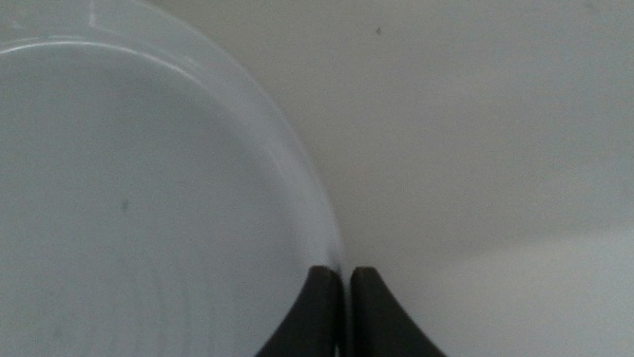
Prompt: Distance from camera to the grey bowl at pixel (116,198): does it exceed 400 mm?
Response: nope

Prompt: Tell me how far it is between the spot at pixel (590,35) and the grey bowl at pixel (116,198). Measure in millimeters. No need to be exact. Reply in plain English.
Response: approx 157 mm

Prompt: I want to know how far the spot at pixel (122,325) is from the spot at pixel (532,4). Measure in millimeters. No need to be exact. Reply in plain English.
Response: I'd say 164 mm.

